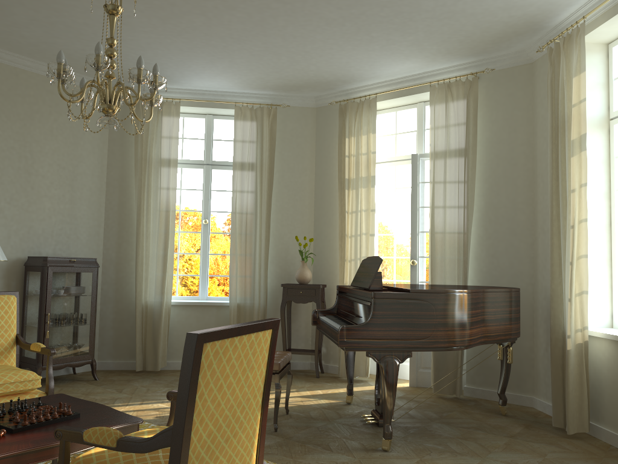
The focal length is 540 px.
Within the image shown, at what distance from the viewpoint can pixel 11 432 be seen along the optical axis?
2.58 m

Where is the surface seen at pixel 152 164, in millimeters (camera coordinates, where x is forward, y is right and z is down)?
(6775, -1975, -859)

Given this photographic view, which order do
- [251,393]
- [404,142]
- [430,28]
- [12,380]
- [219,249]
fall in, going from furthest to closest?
[219,249] → [404,142] → [430,28] → [12,380] → [251,393]

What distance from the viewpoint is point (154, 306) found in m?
6.59

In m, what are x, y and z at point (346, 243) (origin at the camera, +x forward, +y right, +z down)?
(6.56, 0.46, 0.14)

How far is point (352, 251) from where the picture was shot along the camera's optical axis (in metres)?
6.50

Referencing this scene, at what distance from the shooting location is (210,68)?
6.20 metres

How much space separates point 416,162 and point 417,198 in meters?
0.42

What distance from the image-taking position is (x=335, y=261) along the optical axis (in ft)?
22.6

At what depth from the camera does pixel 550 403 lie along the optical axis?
503 centimetres

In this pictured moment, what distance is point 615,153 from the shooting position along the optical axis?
15.5 feet

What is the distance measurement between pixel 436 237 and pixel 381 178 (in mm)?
1411

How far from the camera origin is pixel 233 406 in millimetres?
2155

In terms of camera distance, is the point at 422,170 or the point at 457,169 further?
the point at 422,170

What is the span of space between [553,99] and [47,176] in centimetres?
547

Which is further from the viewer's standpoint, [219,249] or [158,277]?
[219,249]

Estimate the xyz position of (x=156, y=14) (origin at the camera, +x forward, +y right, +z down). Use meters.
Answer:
(4.89, -1.40, -1.99)

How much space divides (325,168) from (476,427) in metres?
3.75

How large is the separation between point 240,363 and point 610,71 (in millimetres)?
4426

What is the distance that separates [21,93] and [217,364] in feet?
17.6

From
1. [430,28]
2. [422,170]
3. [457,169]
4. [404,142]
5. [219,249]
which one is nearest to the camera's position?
[430,28]

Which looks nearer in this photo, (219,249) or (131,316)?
(131,316)

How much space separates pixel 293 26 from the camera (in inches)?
200
